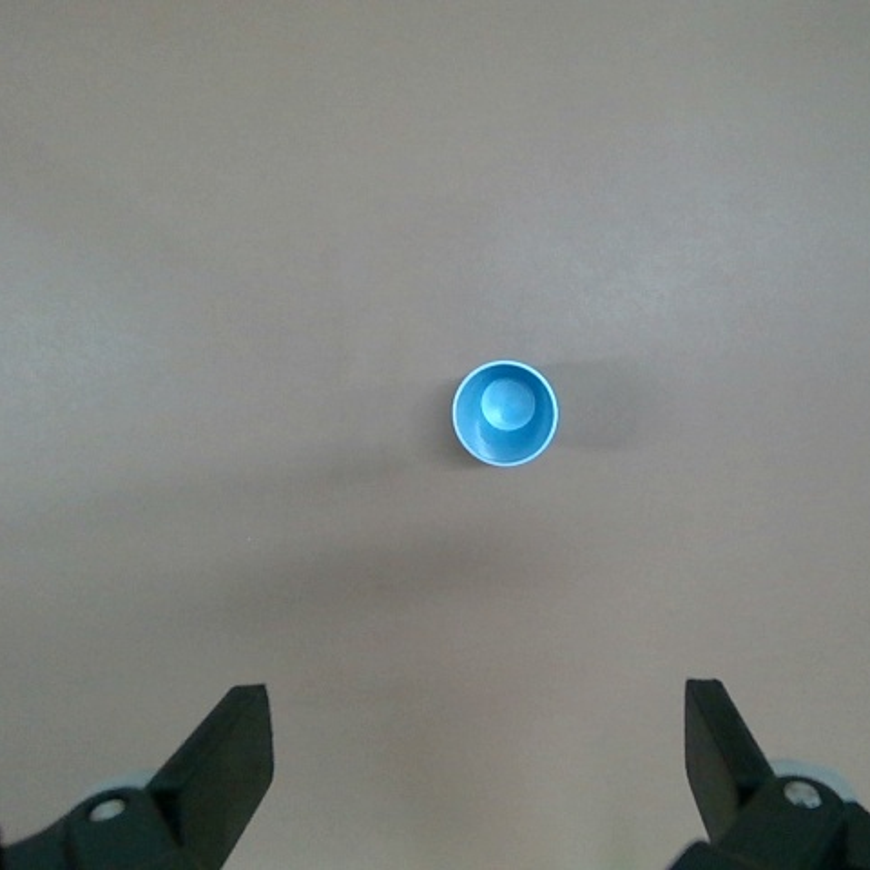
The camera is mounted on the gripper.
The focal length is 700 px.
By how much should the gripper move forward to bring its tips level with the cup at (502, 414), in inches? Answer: Something like 17.4in.
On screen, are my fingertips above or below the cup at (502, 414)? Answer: The fingertips appear below the cup at (502, 414) in the picture.
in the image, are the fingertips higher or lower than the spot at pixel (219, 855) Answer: The fingertips are higher in the image.
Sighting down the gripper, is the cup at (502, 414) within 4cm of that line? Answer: Yes.
